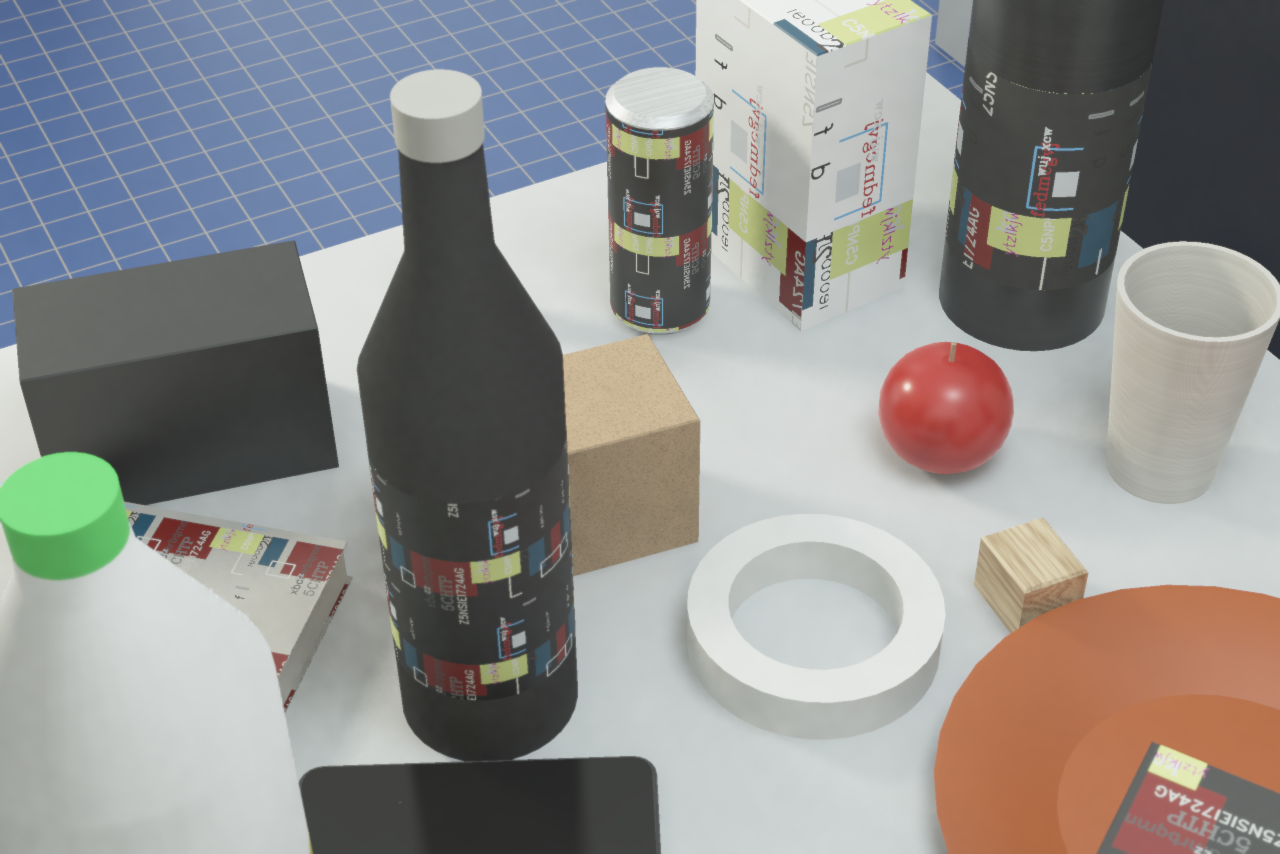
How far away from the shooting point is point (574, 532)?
87.9cm

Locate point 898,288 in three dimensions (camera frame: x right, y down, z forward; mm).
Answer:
(139, -74, 1054)

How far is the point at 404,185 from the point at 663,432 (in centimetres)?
23.3

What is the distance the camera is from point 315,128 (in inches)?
102.85

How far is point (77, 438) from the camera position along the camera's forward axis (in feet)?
2.947

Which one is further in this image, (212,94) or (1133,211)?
(212,94)

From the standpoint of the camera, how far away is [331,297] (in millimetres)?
1055

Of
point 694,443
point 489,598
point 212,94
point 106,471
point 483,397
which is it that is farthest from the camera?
point 212,94

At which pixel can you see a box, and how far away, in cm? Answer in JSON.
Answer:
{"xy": [814, 145], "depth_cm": 95.3}

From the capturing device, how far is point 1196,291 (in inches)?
36.05

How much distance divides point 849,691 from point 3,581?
37.4 cm

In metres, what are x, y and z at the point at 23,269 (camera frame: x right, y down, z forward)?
(-0.749, -0.191, 2.386)

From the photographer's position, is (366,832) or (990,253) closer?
(366,832)

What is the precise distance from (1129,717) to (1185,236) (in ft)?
1.960

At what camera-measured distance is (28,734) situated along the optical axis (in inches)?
19.96

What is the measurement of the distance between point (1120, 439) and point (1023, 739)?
17.8cm

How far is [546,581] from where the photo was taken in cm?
76.6

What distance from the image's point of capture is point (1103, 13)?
88.6 cm
